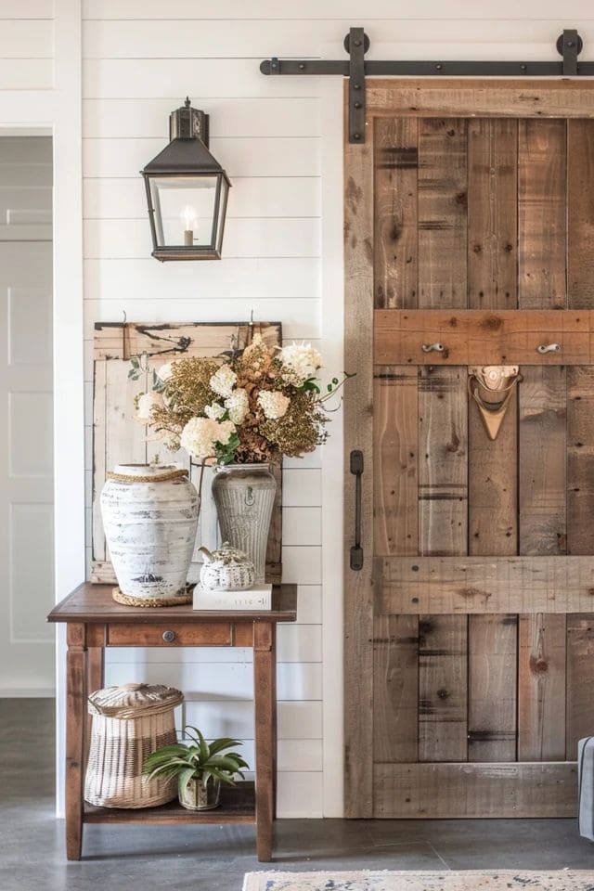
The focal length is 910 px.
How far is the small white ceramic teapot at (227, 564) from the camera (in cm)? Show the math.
Opposite edges: (199, 573), (255, 573)
Physical span ≈ 16.1 cm
Apparent span = 255 - 199 = 56 px
Distance = focal length * physical span / apparent span = 910 * 16.1 / 56 = 261.6 cm
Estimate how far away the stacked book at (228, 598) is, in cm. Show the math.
Opposite edges: (192, 597), (272, 597)
Physical span ≈ 22.8 cm
Apparent span = 272 - 192 = 80 px
Distance = focal length * physical span / apparent span = 910 * 22.8 / 80 = 259.4 cm
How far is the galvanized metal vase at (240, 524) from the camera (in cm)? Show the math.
Opposite edges: (256, 463), (256, 583)
Physical span ≈ 36.4 cm
Apparent span = 583 - 463 = 120 px
Distance = focal length * physical span / apparent span = 910 * 36.4 / 120 = 276.0 cm
